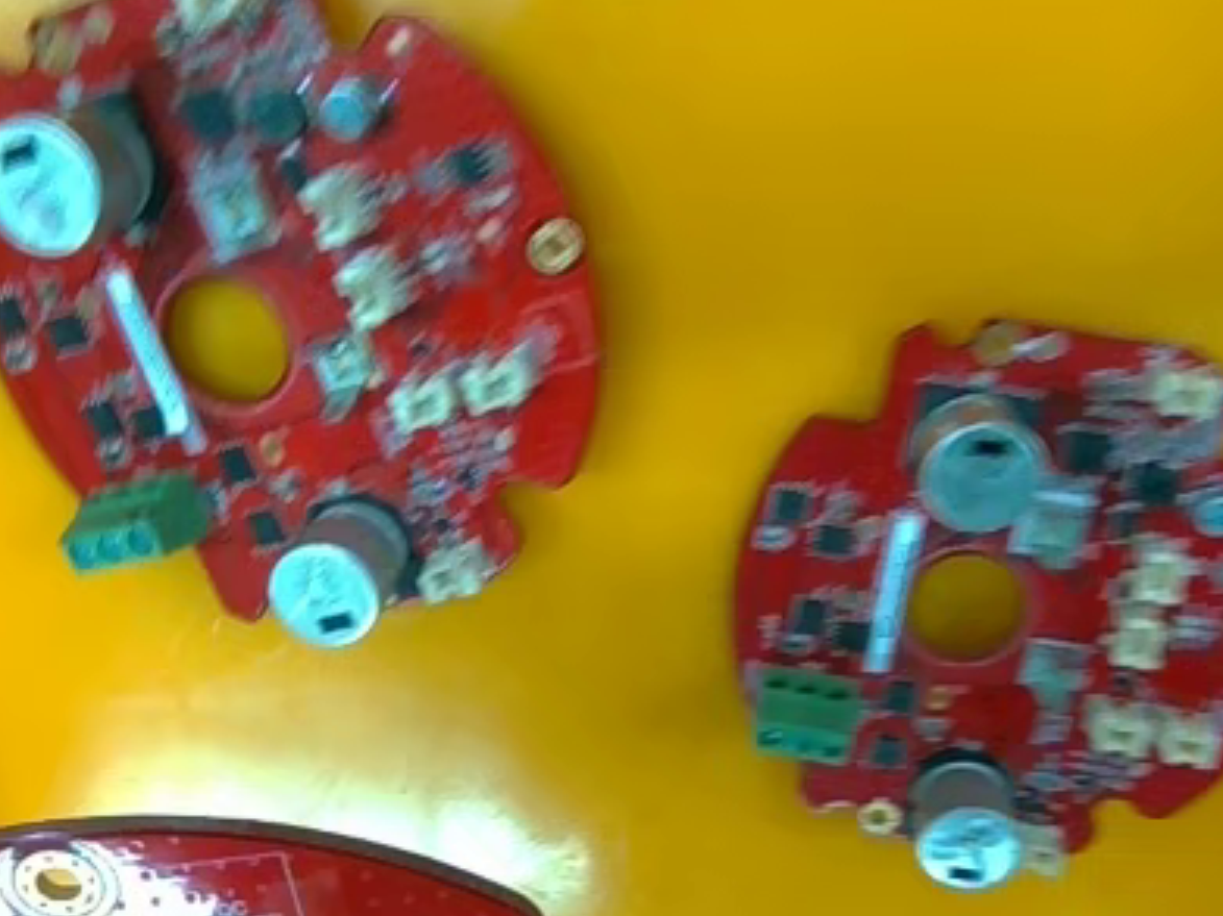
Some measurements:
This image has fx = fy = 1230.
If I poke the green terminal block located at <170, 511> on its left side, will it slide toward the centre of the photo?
Yes
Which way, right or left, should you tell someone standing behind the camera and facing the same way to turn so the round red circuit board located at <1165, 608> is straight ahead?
Right
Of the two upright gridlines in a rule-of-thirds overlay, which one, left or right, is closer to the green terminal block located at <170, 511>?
Left
